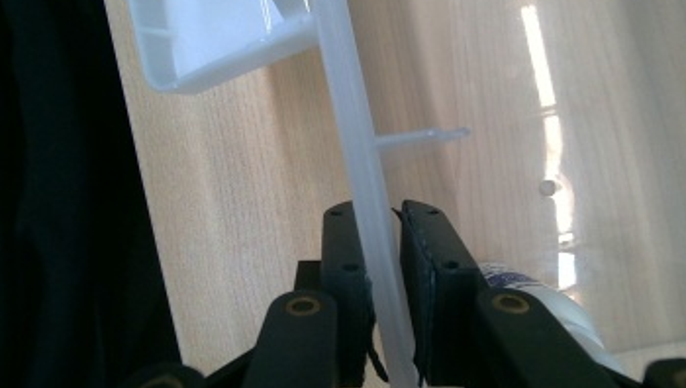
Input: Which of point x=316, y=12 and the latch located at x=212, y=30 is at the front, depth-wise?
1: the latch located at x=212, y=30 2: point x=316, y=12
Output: 2
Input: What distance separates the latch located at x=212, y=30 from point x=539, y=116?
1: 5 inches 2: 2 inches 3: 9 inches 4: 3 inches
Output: 1
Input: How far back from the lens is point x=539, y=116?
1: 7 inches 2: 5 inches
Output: 1
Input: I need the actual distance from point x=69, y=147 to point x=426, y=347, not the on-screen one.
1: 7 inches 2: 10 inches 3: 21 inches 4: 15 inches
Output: 1
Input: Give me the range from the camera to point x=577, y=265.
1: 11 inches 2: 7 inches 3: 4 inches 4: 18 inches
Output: 2
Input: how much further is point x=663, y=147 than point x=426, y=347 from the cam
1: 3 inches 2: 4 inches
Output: 2
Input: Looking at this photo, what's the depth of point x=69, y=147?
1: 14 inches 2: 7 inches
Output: 2
